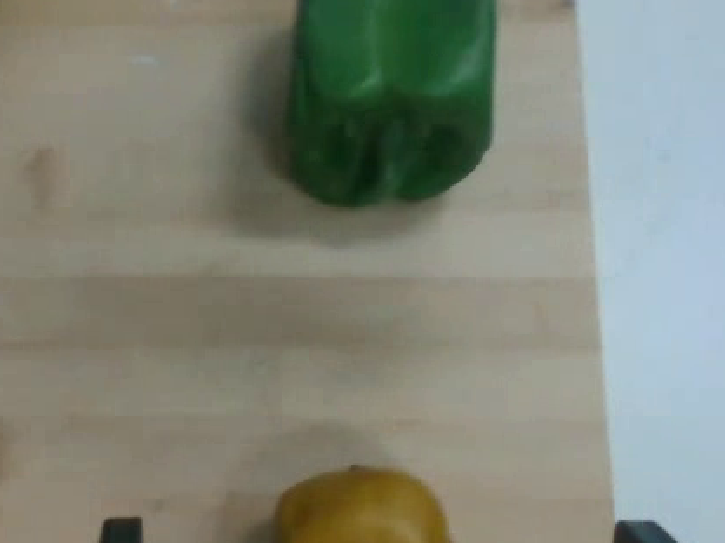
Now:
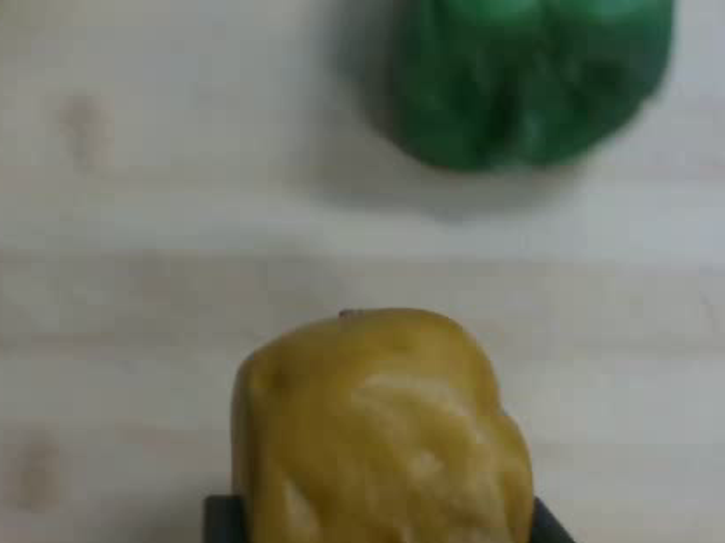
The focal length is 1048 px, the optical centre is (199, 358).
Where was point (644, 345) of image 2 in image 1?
[492, 346]
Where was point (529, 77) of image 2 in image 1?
[381, 135]
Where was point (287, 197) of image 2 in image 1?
[207, 230]
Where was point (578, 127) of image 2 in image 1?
[429, 173]
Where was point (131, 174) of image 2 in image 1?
[81, 214]
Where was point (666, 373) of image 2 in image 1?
[510, 368]
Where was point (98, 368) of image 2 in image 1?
[54, 371]
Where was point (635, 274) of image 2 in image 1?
[486, 288]
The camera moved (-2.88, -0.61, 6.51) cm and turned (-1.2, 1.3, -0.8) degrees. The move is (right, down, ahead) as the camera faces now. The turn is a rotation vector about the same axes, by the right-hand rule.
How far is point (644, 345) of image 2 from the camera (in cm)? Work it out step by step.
Match in image 1: (492, 346)
Lens distortion: small
Corrected for the turn = (492, 346) rotated by (1.2, -1.3, 0.8) degrees = (467, 328)
Parallax in x = 467 - 644 = -177 px
Pixels from centre = 467 - 199 = 268 px
Depth = (focal length × move right - pixels from centre × move ahead) / parallax = (1048 × (-2.88) - 268 × 6.51) / (-177) = (-3018.24 - 1744.68) / (-177) = -4762.92 / (-177) = 26.9 cm
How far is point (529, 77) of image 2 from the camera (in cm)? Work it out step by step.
Match in image 1: (381, 135)
Lens distortion: small
Corrected for the turn = (381, 135) rotated by (1.2, -1.3, 0.8) degrees = (361, 115)
Parallax in x = 361 - 529 = -168 px
Pixels from centre = 361 - 199 = 162 px
Depth = (focal length × move right - pixels from centre × move ahead) / parallax = (1048 × (-2.88) - 162 × 6.51) / (-168) = (-3018.24 - 1054.62) / (-168) = -4072.86 / (-168) = 24.2 cm
